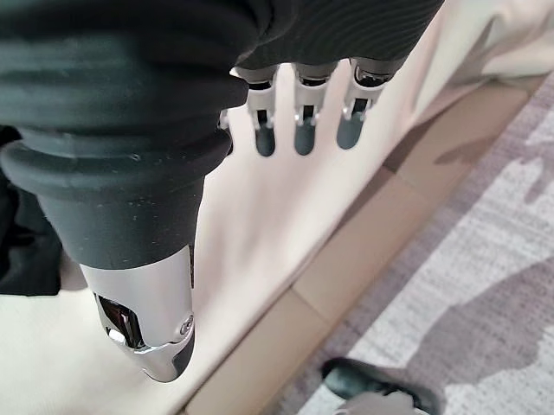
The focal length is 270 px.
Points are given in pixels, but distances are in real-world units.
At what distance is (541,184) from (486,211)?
0.122m

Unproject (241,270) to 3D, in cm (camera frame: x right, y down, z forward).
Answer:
(-2.9, 6.4, 34.9)

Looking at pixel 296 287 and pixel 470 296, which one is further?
pixel 470 296

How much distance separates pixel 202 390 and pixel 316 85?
40.8 cm

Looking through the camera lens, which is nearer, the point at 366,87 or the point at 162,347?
the point at 162,347

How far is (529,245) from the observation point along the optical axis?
0.545m

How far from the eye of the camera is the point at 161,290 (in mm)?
72

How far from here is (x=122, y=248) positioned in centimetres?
6.1

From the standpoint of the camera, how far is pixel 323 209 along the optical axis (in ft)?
1.194

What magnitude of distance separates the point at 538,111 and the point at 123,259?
2.783ft

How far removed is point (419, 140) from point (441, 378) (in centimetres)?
45.6

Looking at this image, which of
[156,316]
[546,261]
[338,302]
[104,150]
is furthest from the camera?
[546,261]

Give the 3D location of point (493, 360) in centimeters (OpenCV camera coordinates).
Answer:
(43.6, 26.5, 51.5)

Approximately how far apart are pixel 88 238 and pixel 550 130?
845 mm

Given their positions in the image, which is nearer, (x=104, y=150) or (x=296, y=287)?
(x=104, y=150)

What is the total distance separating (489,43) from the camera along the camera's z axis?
341 mm

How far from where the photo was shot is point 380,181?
40.0cm

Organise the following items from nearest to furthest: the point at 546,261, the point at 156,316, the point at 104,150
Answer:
1. the point at 104,150
2. the point at 156,316
3. the point at 546,261

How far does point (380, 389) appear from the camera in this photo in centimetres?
55.1

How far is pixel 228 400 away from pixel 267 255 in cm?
21.0

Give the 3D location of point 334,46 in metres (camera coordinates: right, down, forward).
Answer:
(0.022, -0.055, 0.087)

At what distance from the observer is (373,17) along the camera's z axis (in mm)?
76

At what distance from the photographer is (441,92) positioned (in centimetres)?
36.9
